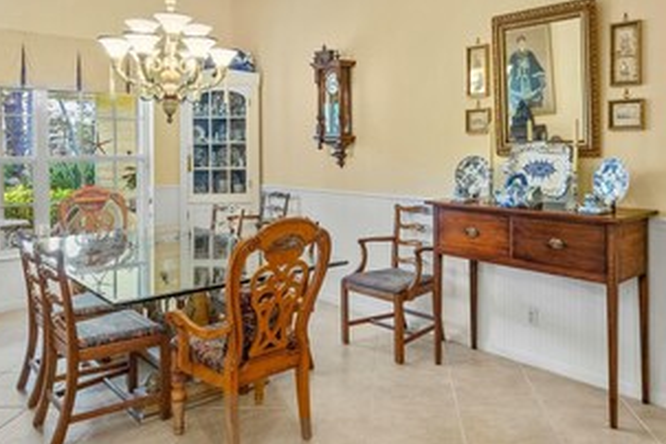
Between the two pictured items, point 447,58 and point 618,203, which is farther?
point 447,58

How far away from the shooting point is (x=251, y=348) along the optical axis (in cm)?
266

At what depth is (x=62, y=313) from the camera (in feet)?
9.46

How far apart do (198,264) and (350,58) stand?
2.30 metres

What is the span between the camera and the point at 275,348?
2.75 m

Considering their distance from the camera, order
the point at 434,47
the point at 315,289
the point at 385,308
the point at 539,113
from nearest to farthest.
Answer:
the point at 315,289
the point at 539,113
the point at 434,47
the point at 385,308

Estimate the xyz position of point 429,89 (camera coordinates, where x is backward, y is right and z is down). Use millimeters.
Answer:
(-4011, 702, -955)

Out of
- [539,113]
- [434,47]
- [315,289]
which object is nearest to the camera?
[315,289]

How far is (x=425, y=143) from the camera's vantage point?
13.5ft

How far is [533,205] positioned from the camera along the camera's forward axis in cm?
310

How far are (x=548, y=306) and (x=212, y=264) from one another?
1.93 metres

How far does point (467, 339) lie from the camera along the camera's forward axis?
156 inches

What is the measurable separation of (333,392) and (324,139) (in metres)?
2.25

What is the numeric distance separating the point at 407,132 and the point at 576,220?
1746 millimetres

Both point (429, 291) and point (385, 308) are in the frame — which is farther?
point (385, 308)

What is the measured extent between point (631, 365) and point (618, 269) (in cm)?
72

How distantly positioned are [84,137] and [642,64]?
4.62 m

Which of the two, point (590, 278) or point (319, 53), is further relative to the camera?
point (319, 53)

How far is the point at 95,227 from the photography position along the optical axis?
14.7ft

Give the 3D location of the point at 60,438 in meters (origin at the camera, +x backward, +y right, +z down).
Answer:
(-2.81, -1.15, 0.91)

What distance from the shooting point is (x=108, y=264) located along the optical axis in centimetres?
320

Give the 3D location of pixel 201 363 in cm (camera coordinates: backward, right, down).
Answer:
(-279, -57, 61)

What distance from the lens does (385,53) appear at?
14.2 ft
